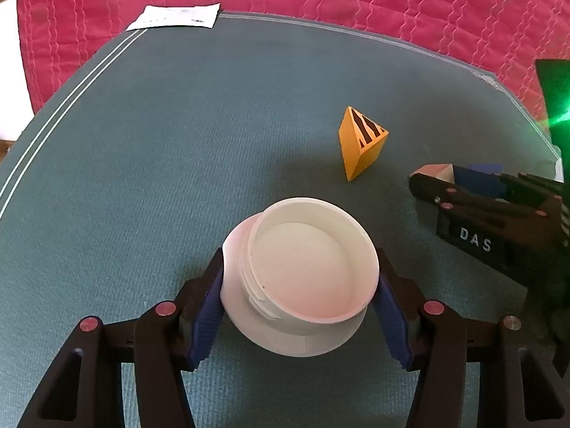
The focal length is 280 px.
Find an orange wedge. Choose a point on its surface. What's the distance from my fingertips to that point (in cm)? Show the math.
Where the fingertips would meet: at (301, 252), depth ≈ 13.1 cm
Orange wedge: at (362, 143), depth ≈ 18.9 cm
Ahead = object depth - fingertip depth = 18.9 - 13.1 = 5.8 cm
Right of the fingertips ≈ 4.2 cm
Down from the fingertips ≈ -5.9 cm
Total distance = √(ahead² + right² + down²) = √(5.8² + 4.2² + (-5.9)²) = 9.3 cm
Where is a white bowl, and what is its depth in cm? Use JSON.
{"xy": [307, 277], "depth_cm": 9.2}
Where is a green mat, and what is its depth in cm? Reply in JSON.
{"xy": [164, 142], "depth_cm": 19.5}
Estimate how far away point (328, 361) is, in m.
0.12
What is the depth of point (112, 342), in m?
0.06
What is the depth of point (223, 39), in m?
0.34
